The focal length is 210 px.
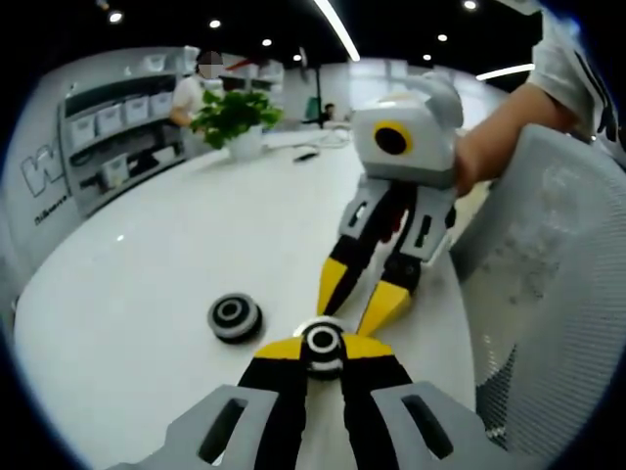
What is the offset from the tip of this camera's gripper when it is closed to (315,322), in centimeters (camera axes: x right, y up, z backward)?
(-0.5, 0.2, -2.1)

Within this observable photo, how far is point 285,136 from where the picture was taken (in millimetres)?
1332

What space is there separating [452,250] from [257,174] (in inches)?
18.99

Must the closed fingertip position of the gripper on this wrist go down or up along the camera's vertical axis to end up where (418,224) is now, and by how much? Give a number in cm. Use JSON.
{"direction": "up", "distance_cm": 7.0}

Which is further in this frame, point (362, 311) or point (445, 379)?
point (362, 311)

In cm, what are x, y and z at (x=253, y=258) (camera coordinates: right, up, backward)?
(-7.2, -2.0, -22.6)

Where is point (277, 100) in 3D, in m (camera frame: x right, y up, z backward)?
(-0.918, 3.163, -3.850)

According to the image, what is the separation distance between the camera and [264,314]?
0.163 metres

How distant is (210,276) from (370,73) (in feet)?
18.195

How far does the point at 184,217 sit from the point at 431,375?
1.401 feet

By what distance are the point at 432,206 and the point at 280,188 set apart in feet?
1.094

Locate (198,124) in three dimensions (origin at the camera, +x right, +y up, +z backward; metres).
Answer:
(-0.439, 0.424, -0.581)

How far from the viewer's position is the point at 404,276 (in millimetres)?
130

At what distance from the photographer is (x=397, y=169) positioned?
5.54 inches

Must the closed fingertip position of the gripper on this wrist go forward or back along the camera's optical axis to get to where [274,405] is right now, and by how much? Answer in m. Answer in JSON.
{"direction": "back", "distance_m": 0.064}

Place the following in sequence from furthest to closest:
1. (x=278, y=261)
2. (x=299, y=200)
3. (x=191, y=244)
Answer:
1. (x=299, y=200)
2. (x=191, y=244)
3. (x=278, y=261)

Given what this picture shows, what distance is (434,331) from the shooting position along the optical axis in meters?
0.137

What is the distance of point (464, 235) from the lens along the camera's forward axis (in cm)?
20.8

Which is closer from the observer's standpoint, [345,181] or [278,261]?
[278,261]

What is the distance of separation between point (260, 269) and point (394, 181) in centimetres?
15.6

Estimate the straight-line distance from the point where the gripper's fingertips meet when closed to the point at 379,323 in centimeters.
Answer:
3.9

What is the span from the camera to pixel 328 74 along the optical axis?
3981mm

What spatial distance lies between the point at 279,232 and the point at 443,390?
0.249 meters

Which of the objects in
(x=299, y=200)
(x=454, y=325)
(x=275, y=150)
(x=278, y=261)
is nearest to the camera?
(x=454, y=325)

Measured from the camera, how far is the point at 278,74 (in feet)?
11.626

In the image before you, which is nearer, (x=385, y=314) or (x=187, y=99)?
(x=385, y=314)

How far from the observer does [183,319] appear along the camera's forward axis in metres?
0.154
